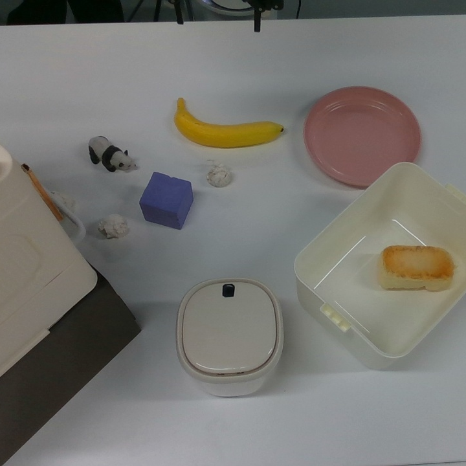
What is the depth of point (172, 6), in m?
0.670
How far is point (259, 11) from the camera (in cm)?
66.0
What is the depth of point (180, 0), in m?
0.674
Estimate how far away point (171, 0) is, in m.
0.653
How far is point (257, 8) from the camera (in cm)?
65.5
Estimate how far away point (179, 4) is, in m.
0.677
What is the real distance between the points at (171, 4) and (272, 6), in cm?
12.0
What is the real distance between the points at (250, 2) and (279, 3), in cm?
3.3
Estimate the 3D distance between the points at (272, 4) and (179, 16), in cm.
11.7
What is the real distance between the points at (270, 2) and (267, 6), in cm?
1.4
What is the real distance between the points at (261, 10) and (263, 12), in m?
0.013
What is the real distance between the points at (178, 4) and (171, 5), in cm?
0.8
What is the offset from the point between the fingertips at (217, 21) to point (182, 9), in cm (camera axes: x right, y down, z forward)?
-4.2, -1.1, -0.7
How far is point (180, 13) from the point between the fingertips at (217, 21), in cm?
4.6
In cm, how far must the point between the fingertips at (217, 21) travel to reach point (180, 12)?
4.6
